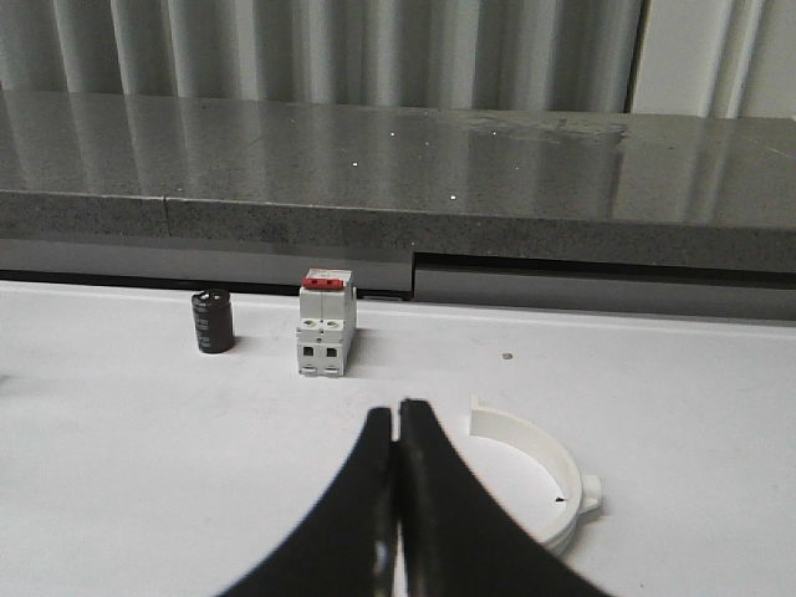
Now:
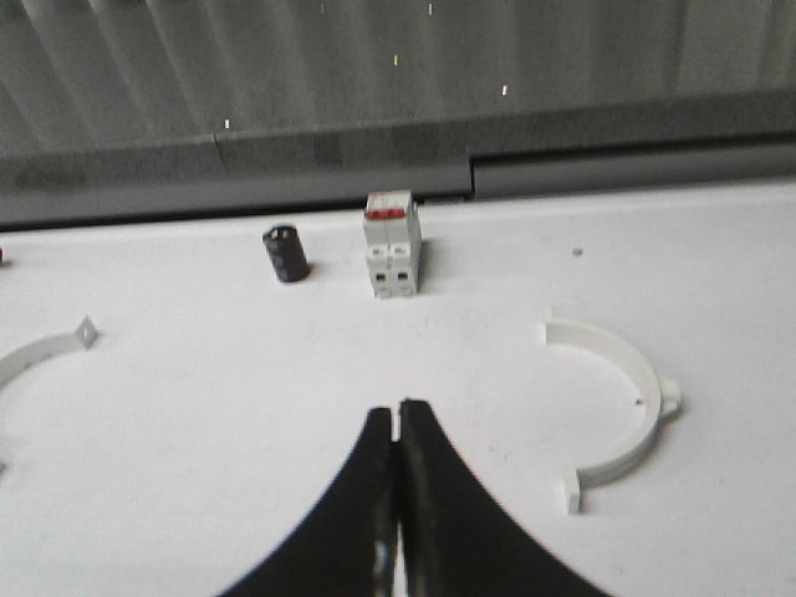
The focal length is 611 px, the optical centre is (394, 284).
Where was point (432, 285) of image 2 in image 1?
[360, 370]
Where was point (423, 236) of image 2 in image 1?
[357, 324]
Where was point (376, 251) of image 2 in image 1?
[308, 322]
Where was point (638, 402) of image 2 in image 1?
[559, 499]
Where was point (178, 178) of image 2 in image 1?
[116, 237]
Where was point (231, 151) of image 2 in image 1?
[178, 214]
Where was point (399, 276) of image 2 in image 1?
[328, 352]
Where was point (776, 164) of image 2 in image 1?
[697, 300]
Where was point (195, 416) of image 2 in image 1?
[73, 471]
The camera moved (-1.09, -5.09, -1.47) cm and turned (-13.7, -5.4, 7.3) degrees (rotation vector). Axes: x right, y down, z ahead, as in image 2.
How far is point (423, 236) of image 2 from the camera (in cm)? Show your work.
In image 1: (357, 324)
Lens distortion: small
Corrected for the turn = (357, 324) rotated by (13.7, 5.4, -7.3) degrees = (411, 178)
Disparity in y = 178 - 236 = -58 px
Pixels from centre = 178 - 284 = -106 px
Depth = (focal length × move down - pixels from centre × move ahead) / disparity = (611 × (-5.09) - (-106) × (-1.47)) / (-58) = (-3109.99 - 155.82) / (-58) = -3265.81 / (-58) = 56.3 cm
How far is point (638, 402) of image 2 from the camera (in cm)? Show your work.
In image 1: (559, 499)
Lens distortion: small
Corrected for the turn = (559, 499) rotated by (13.7, 5.4, -7.3) degrees = (629, 324)
Disparity in y = 324 - 402 = -78 px
Pixels from centre = 324 - 284 = 40 px
Depth = (focal length × move down - pixels from centre × move ahead) / disparity = (611 × (-5.09) - 40 × (-1.47)) / (-78) = (-3109.99 - (-58.8)) / (-78) = -3051.19 / (-78) = 39.1 cm
